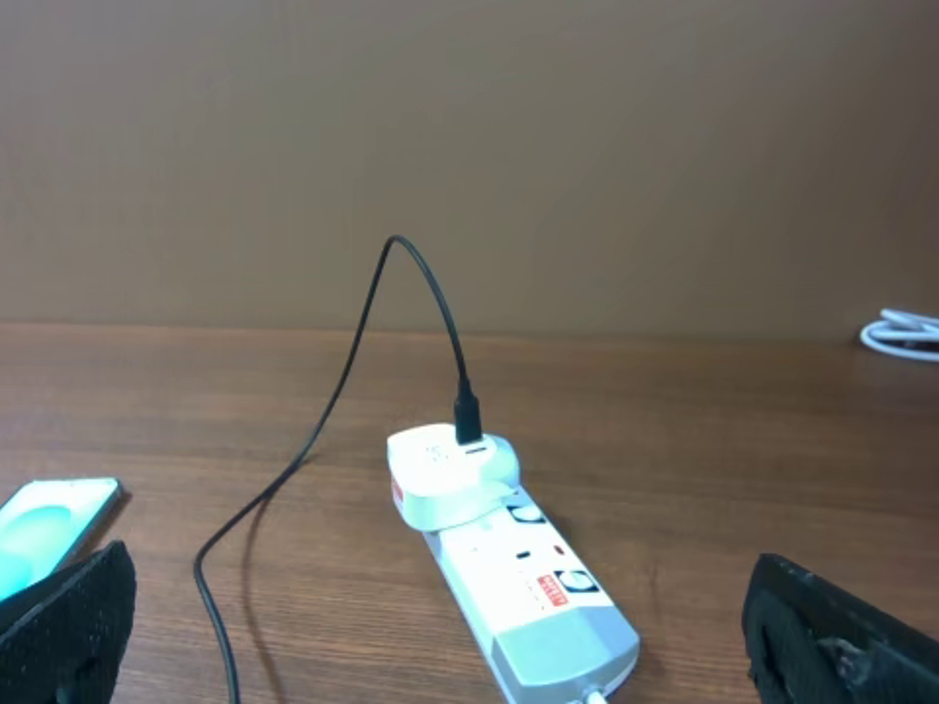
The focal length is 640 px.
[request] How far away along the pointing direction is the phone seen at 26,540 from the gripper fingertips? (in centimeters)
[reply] 21.7 centimeters
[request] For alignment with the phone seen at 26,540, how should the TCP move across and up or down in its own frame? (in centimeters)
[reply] left by 24.5 centimeters, down by 18.5 centimeters
